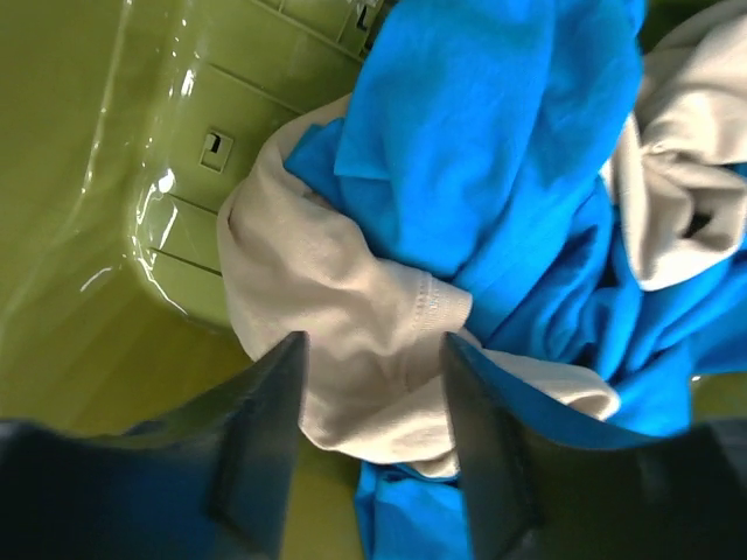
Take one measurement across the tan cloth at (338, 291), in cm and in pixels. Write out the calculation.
True size ≈ 15.1 cm
Endpoints: (257, 163), (452, 473)
Apparent size = √((452 - 257)² + (473 - 163)²) = 366 px
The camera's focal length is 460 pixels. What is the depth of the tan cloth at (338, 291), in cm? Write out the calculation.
Depth = focal length × true size / apparent size = 460 × 15.1 / 366 = 19.0 cm
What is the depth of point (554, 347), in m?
0.18
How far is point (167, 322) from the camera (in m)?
0.24
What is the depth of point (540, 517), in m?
0.06
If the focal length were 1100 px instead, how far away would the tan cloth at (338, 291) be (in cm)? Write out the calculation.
Depth = focal length × true size / apparent size = 1100 × 15.1 / 366 = 45.4 cm
